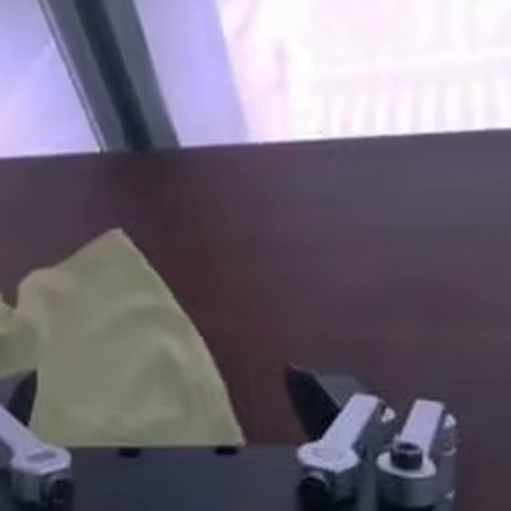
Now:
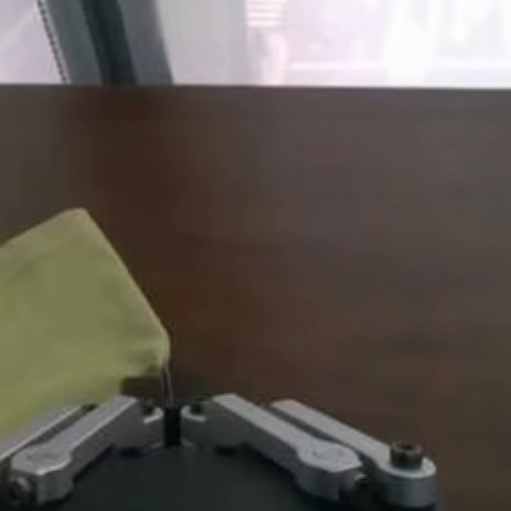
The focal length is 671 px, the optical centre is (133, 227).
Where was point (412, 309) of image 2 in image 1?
[304, 293]
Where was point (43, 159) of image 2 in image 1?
[89, 212]
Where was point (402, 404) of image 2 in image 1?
[291, 342]
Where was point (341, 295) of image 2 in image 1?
[266, 287]
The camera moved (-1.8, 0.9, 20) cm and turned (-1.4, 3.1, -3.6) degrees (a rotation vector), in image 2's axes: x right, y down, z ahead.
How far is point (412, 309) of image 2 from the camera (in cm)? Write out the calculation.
Same point in image 1: (304, 293)
Lens distortion: small
With the camera's turn undone = (304, 293) rotated by (1.4, -3.1, 3.6) degrees = (262, 285)
Parallax in x = 262 - 412 = -150 px
Pixels from centre = 262 - 133 = 129 px
Depth = (focal length * move right - pixels from centre * move ahead) / parallax = (671 * (-1.8) - 129 * 20) / (-150) = (-1207.8 - 2580) / (-150) = -3787.8 / (-150) = 25.3 cm
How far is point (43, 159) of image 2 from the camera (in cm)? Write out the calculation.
Same point in image 1: (89, 212)
Lens distortion: small
With the camera's turn undone = (89, 212) rotated by (1.4, -3.1, 3.6) degrees = (54, 192)
Parallax in y = 192 - 159 = 33 px
Pixels from centre = 192 - 227 = -35 px
Depth = (focal length * move down - pixels from centre * move ahead) / parallax = (671 * 0.9 - (-35) * 20) / 33 = (603.9 - (-700)) / 33 = 1303.9 / 33 = 39.5 cm
